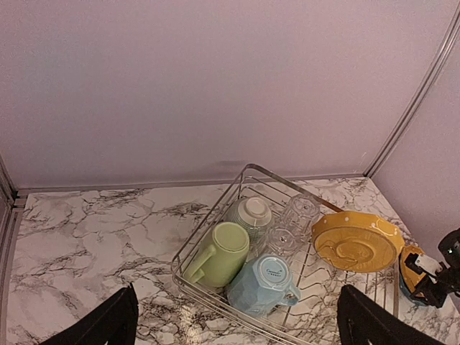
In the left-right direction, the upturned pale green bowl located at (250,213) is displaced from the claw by 2.9 centimetres to the right.
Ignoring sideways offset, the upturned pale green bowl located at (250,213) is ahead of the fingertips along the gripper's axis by 33.7 centimetres.
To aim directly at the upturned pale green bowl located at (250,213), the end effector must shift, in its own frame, down.
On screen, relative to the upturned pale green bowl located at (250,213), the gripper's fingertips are lower.
